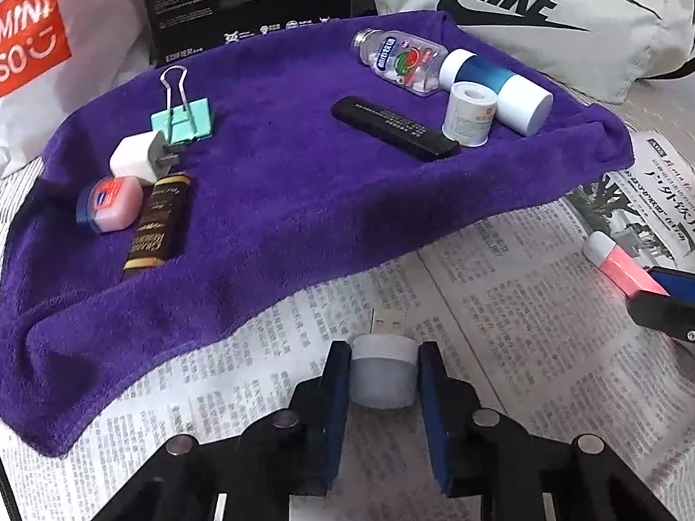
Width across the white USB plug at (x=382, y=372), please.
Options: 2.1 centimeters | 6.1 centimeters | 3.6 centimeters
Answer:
2.1 centimeters
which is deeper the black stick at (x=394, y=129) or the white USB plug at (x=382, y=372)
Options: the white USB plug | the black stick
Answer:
the black stick
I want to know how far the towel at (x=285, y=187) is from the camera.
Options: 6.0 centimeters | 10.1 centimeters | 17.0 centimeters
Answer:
17.0 centimeters
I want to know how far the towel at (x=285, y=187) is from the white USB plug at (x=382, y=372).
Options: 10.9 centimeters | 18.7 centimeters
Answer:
10.9 centimeters
